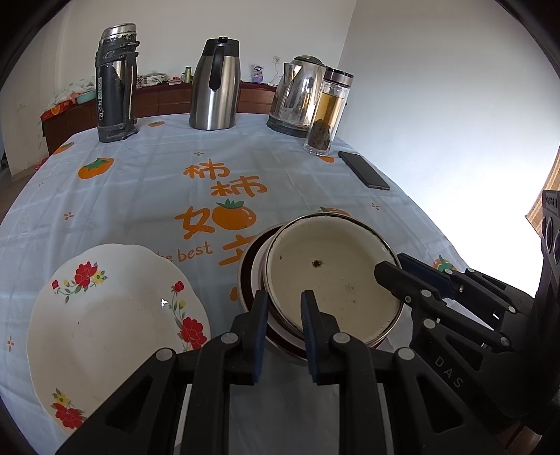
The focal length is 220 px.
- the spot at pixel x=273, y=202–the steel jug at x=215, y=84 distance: 13.5 in
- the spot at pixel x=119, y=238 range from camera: 8.1 in
